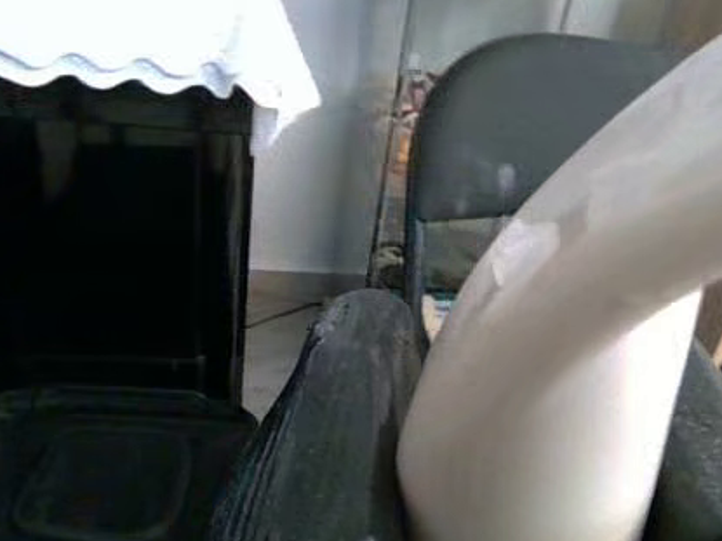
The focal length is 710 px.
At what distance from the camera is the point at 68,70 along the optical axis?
0.620 meters

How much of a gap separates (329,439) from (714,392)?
3.6cm

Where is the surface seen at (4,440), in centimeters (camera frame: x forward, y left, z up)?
(81.3, 41.5, -19.9)

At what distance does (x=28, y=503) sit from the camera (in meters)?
0.743

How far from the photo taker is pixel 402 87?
1.073 m

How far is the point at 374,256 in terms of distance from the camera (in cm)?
120.1

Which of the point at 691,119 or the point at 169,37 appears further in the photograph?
the point at 169,37

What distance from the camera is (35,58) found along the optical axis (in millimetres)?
612

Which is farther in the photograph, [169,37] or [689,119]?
[169,37]

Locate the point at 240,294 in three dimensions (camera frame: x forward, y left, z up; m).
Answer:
(0.916, 0.156, -0.033)

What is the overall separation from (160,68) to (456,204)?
0.966 ft

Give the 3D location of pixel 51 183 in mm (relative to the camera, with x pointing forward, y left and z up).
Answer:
(908, 396, 110)

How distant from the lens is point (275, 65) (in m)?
0.637

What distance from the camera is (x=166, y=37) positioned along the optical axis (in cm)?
62.3

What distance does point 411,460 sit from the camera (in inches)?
2.36

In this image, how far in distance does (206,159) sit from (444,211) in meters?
0.321

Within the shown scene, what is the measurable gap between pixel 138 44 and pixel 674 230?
2.085ft

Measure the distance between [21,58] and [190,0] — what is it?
0.152m

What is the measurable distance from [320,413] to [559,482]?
22mm

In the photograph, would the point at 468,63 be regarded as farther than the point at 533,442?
Yes

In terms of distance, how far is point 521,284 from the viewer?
6.4cm
